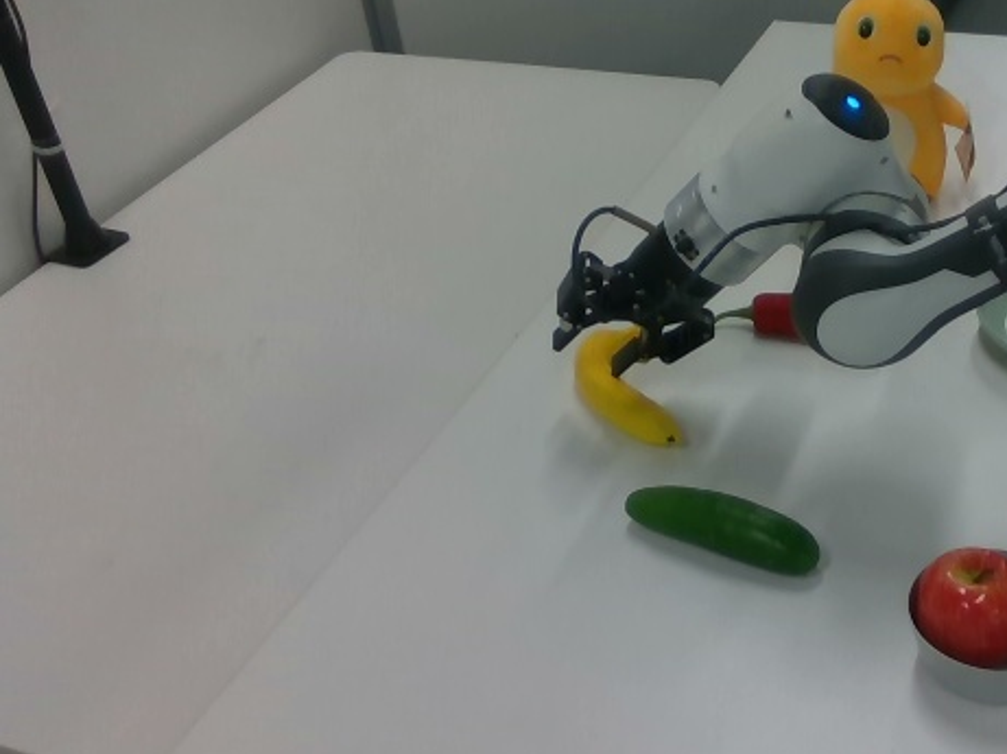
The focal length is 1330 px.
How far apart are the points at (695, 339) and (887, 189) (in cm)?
24.1
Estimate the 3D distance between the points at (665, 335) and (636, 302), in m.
0.083
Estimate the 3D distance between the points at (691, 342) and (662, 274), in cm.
10.9
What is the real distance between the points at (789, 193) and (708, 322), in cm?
20.5
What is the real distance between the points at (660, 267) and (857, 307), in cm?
19.4
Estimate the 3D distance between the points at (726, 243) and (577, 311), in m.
0.175
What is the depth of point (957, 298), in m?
0.934
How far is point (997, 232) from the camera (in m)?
0.902
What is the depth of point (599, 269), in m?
1.098
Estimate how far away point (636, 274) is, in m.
1.083
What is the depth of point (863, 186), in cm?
99.5
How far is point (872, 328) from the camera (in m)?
0.944
